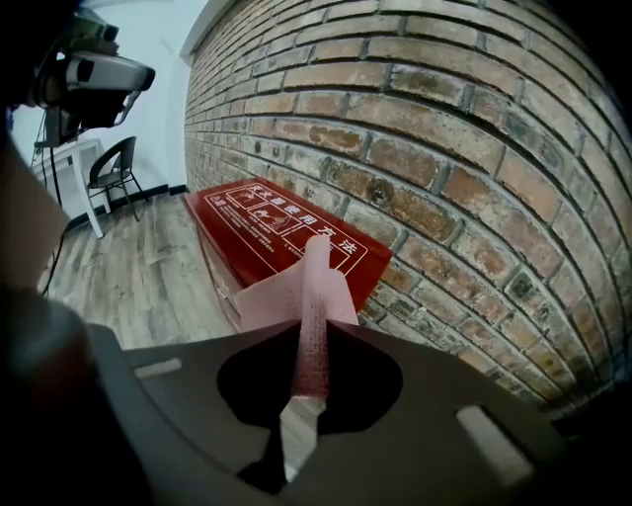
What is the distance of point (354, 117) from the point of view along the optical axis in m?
0.194

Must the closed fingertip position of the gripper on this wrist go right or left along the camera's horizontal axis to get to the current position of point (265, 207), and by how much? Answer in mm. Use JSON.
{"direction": "left", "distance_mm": 78}

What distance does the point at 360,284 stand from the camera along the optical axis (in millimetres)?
161

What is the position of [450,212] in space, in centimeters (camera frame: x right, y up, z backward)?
(18.9, 4.9, -16.3)

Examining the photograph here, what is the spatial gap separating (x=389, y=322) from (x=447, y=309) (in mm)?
127

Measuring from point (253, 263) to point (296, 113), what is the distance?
31.7 centimetres

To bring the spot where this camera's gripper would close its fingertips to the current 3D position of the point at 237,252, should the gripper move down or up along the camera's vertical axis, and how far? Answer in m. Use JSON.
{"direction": "up", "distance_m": 0.048}

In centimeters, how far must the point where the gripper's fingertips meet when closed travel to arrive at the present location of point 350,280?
7.4

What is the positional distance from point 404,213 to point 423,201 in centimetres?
3.4

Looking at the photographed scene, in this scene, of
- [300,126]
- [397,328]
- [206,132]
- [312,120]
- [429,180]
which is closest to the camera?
[429,180]

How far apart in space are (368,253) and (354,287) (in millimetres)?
69

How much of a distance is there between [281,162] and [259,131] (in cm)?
13.7

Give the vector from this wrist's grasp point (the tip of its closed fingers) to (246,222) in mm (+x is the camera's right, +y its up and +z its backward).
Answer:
(-92, 89, -96)

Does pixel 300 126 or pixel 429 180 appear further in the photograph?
pixel 300 126

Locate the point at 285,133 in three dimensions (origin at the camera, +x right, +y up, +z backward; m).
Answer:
(-0.067, 0.260, -0.288)

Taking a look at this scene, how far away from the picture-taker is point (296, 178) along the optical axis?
1.037ft

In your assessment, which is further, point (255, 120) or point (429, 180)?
point (255, 120)

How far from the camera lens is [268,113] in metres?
0.294

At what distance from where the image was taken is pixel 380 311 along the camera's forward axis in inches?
11.72

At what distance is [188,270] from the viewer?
0.673m

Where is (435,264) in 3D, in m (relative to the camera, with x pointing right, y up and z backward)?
(0.191, -0.026, -0.198)

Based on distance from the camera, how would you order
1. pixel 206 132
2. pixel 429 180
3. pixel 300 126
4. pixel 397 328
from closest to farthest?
pixel 429 180, pixel 300 126, pixel 397 328, pixel 206 132

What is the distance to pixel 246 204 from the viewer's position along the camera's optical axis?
9.49 inches

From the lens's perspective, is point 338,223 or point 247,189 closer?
point 338,223

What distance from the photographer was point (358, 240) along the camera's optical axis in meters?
0.222

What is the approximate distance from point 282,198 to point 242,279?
19.2cm

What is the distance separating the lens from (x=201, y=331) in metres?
0.485
